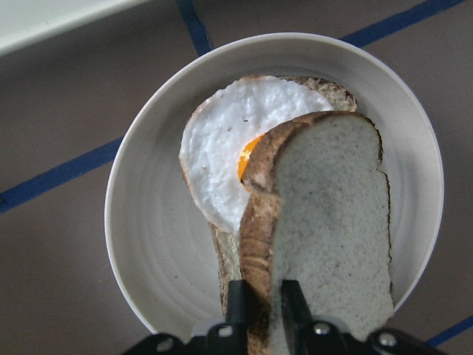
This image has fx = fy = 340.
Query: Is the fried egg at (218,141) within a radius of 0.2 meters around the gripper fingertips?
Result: yes
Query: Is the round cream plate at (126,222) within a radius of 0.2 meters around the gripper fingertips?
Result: yes
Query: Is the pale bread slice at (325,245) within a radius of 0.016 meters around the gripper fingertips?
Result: no
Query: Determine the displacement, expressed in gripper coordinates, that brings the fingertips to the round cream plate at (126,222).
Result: left by 0.071 meters; up by 0.031 meters; forward by 0.025 meters
